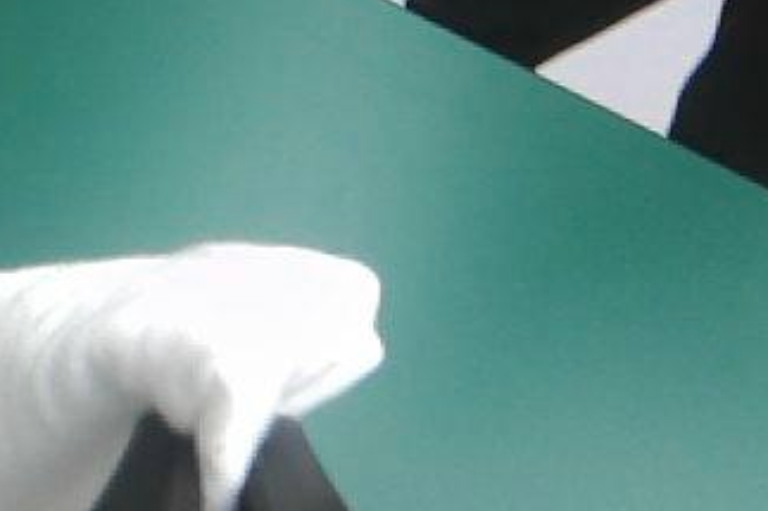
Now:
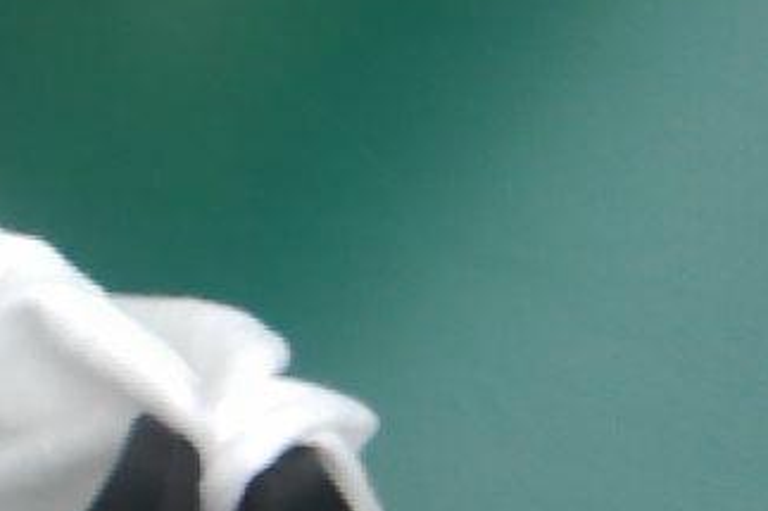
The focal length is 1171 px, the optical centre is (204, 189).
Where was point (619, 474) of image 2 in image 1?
out of view
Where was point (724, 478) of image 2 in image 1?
out of view
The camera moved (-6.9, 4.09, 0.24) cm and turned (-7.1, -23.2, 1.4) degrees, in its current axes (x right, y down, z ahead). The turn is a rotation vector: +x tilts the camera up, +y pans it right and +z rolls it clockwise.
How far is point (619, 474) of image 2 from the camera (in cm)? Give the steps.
Same point in image 1: out of view, so can't triangulate
Depth by eye ≈ 43.2 cm
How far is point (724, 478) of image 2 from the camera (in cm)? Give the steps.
Same point in image 1: out of view, so can't triangulate
Depth by eye ≈ 42.6 cm
